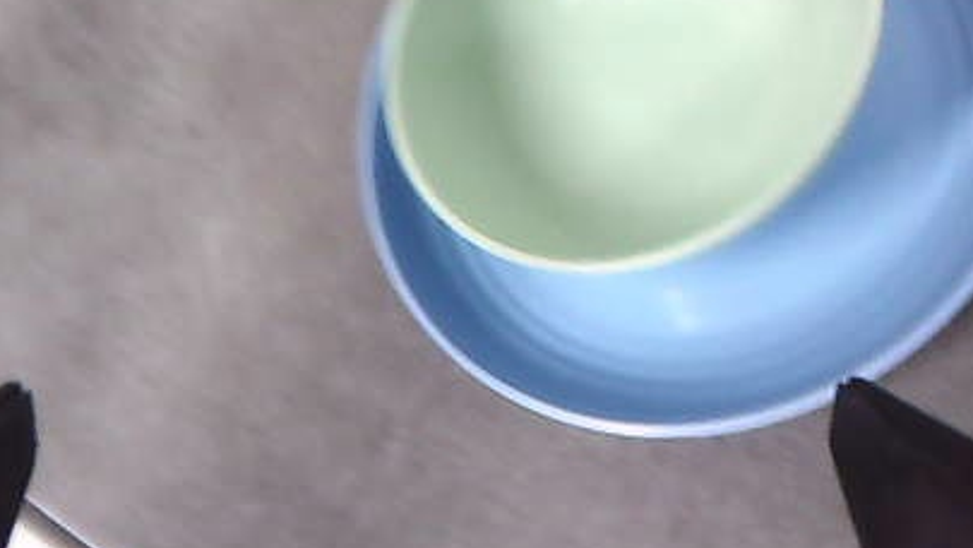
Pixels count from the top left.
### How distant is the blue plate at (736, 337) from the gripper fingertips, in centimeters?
about 19.9 centimeters

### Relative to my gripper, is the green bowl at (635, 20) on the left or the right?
right

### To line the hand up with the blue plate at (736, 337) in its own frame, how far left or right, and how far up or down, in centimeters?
right: 8.4 centimeters and down: 8.5 centimeters

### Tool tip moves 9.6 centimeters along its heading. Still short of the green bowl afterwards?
yes

